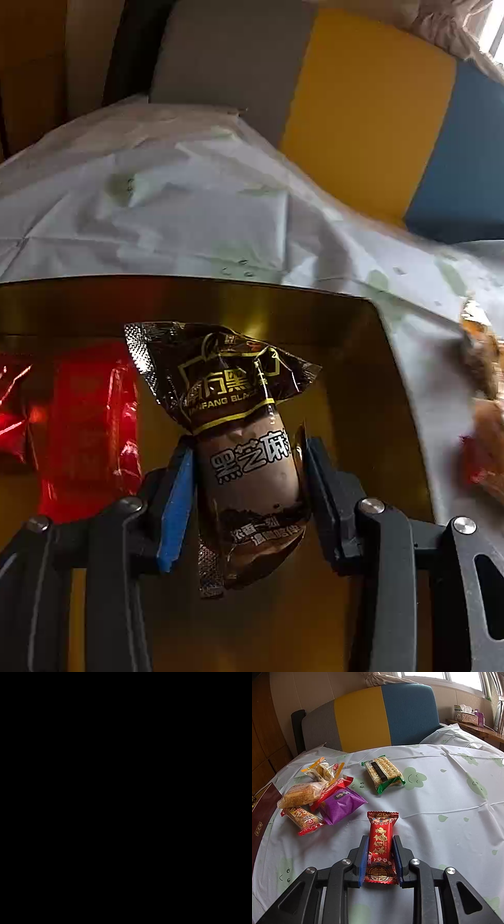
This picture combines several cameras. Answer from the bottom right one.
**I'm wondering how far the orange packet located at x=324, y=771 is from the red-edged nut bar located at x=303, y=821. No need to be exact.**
around 137 mm

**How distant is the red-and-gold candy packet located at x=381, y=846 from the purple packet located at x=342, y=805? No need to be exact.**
around 74 mm

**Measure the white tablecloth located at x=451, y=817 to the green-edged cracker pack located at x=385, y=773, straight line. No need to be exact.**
around 124 mm

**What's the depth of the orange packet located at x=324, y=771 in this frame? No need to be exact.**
around 237 mm

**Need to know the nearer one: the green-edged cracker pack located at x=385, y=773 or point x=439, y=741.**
the green-edged cracker pack located at x=385, y=773

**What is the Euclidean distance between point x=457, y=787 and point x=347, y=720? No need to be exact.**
around 868 mm

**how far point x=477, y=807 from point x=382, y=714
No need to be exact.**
around 818 mm

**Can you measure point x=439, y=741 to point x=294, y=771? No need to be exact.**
around 754 mm

